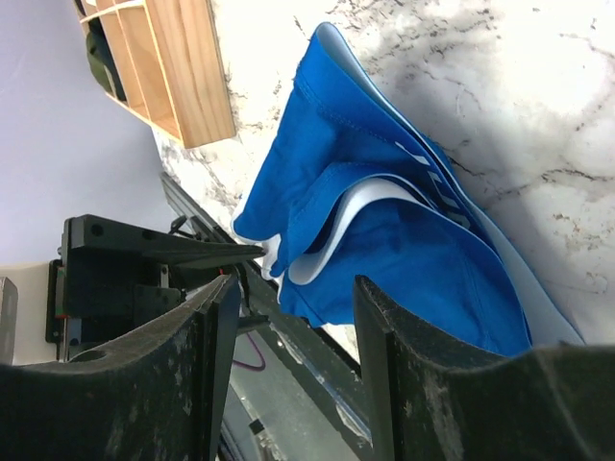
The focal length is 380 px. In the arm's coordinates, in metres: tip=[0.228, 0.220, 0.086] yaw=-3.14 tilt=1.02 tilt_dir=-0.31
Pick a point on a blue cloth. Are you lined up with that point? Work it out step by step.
Blue cloth: pixel (438, 266)
Spot straight below the gripper: (416, 229)
Gap right in the image ≈ 0.016 m
Gap up in the image ≈ -0.012 m
Image right, in the arm's axes = (cos(yaw), sin(yaw)) = (cos(-3.14), sin(-3.14)) = (-1.000, -0.002)
Image up, in the arm's axes = (-sin(yaw), cos(yaw)) = (0.002, -1.000)
Move = gap right * image right + gap up * image up = 0.016 * (-1.000, -0.002) + (-0.012) * (0.002, -1.000) = (-0.016, 0.012) m
New position = tip + move = (0.228, 0.220) + (-0.016, 0.012) = (0.212, 0.232) m
Distance to move = sqrt((-0.016)^2 + 0.012^2) = 0.02000 m
Lined up (within 0.02 m)? 0.02000 >= 0.02, so no
